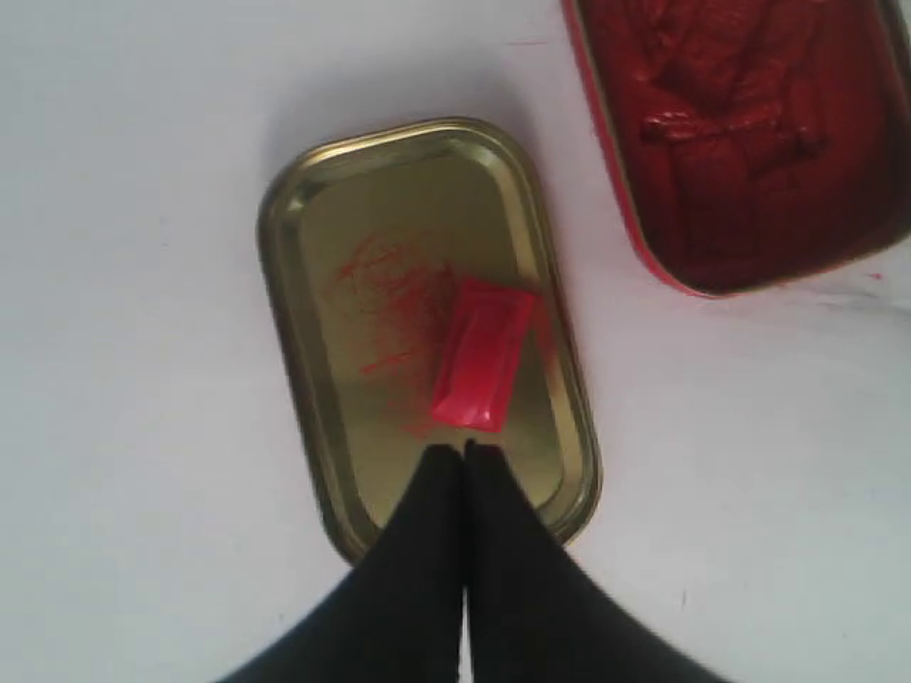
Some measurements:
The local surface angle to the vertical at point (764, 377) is 90 degrees.
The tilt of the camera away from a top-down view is 7 degrees.
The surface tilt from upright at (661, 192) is 76 degrees.
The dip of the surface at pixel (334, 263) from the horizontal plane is 9 degrees.
